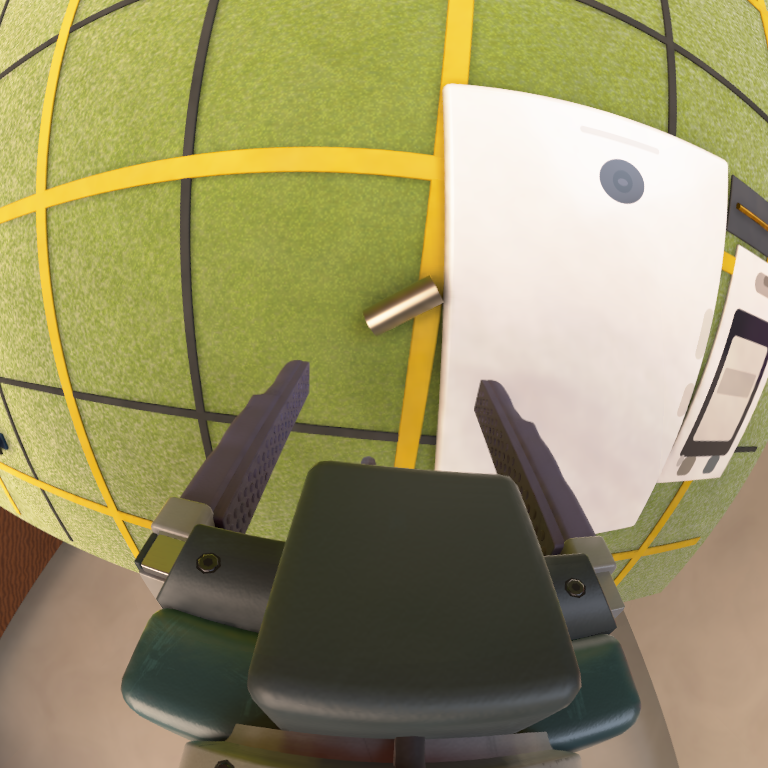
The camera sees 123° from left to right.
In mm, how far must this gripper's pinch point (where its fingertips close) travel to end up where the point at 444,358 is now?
63

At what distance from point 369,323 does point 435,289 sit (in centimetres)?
4.2

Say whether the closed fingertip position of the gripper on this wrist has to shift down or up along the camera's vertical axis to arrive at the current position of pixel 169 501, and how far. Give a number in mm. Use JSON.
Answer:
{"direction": "down", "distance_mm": 27}

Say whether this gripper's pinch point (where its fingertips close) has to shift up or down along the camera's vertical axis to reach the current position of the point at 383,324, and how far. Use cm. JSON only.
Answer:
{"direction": "up", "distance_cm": 3.5}

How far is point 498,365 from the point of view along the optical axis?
21.9 centimetres

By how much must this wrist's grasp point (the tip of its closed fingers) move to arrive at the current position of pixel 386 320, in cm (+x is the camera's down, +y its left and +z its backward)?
(-3.7, 0.3, -3.1)

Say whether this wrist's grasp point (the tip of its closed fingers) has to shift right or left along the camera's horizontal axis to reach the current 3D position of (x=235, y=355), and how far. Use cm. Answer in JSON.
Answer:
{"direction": "left", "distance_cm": 10.7}

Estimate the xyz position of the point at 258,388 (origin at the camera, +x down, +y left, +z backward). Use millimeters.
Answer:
(3, 88, -241)

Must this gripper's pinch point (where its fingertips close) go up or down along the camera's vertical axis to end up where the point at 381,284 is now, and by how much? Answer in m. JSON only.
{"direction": "up", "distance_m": 0.061}

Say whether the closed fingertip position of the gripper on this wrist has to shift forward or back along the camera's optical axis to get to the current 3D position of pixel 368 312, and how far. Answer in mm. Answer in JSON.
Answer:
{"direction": "forward", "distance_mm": 33}

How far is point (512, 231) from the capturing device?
0.182 m

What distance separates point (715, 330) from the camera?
0.209 metres

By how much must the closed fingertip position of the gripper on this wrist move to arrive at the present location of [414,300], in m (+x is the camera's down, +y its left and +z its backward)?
(-0.048, -0.012, -0.026)

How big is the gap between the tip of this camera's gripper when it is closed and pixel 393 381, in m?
0.068

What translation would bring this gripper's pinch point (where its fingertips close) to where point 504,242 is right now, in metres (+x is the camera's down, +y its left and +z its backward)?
(-0.082, -0.064, -0.017)

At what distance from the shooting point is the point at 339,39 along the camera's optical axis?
13.9cm

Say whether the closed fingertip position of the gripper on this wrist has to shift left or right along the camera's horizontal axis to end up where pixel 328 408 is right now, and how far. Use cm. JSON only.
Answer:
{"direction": "left", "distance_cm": 4.4}

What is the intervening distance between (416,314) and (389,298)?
0.71 inches

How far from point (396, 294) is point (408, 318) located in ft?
0.051

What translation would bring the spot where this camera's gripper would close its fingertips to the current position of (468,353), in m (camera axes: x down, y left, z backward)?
(-0.020, -0.048, -0.047)
